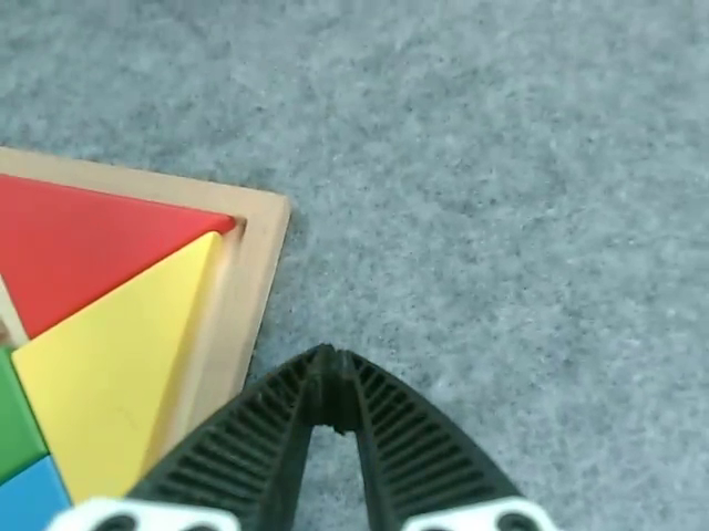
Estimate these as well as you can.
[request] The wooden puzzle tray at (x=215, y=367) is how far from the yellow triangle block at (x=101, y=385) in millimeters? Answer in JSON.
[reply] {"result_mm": 31}
